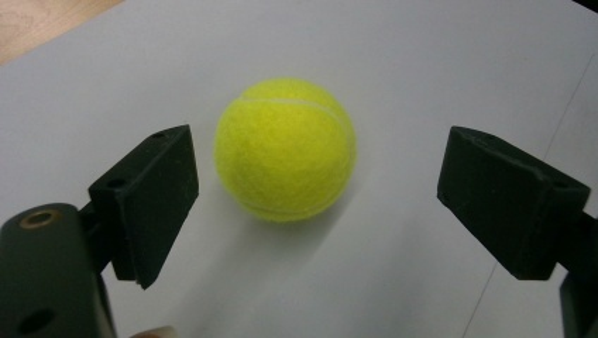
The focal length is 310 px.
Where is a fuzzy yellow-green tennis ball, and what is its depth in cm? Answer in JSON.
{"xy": [285, 134], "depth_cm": 11.6}
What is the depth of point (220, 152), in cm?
12.8
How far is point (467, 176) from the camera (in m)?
0.089
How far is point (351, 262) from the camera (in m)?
0.159
